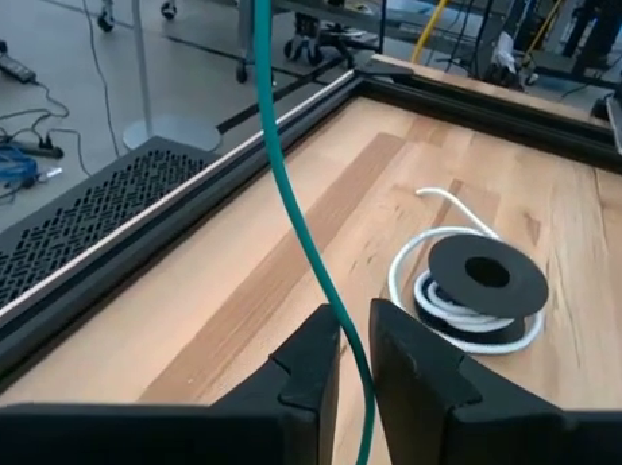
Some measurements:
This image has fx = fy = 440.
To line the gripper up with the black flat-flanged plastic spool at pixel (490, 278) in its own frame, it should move 9.1 centimetres right and 4.9 centimetres down.
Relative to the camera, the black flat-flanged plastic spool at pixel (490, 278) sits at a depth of 25.6 centimetres.
